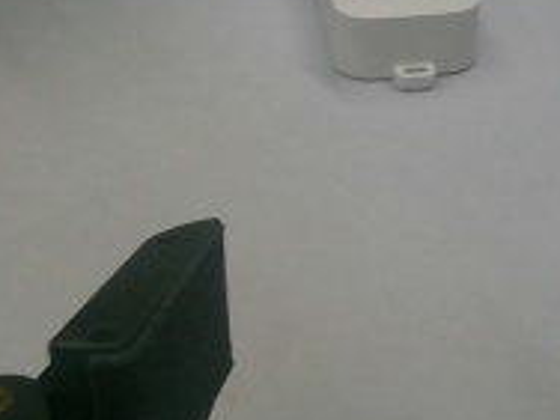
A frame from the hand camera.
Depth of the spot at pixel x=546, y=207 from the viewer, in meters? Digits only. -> 0.227
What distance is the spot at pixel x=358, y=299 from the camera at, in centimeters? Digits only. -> 20.3
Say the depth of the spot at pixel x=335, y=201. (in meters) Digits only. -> 0.237
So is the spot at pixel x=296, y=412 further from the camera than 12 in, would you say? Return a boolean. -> false
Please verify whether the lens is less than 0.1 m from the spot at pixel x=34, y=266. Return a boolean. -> false
